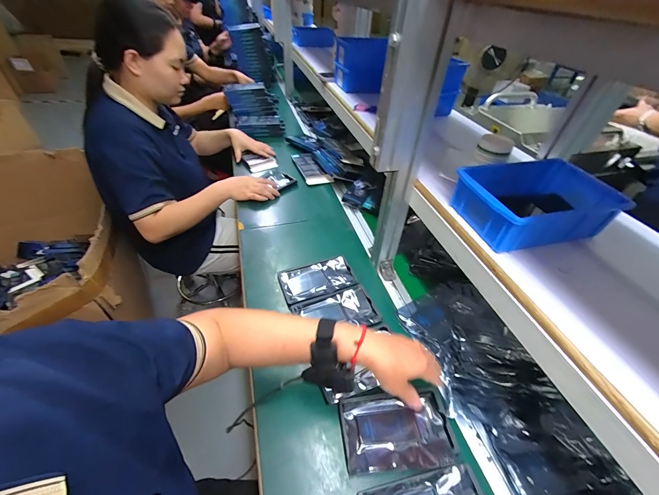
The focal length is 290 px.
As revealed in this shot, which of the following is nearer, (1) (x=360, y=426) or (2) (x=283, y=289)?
(1) (x=360, y=426)

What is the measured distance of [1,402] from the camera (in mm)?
172

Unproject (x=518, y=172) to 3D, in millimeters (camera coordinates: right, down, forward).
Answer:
(299, -119, 456)

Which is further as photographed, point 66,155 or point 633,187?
point 633,187

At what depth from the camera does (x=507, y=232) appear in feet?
1.186

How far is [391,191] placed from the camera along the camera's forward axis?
0.524 meters

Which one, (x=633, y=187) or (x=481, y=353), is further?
(x=633, y=187)

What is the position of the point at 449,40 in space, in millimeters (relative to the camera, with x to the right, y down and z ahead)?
(156, -270, 377)

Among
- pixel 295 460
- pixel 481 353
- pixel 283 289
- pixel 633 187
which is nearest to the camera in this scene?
pixel 295 460

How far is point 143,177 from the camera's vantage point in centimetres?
72.8

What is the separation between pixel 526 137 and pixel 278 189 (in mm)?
893

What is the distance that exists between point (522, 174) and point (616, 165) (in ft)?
3.245

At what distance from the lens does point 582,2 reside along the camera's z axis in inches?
8.14

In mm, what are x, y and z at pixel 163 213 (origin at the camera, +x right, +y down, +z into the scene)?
(-429, -87, 746)

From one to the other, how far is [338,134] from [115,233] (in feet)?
2.671

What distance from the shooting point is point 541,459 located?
388 millimetres

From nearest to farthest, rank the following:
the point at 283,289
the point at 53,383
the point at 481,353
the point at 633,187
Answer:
the point at 53,383 < the point at 481,353 < the point at 283,289 < the point at 633,187

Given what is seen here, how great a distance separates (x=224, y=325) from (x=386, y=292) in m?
0.372

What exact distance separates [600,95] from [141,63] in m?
0.943

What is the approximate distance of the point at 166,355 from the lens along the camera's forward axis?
0.285 meters

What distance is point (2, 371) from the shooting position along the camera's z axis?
0.179m

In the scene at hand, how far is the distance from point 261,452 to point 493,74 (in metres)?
1.933

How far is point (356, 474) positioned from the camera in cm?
38.9
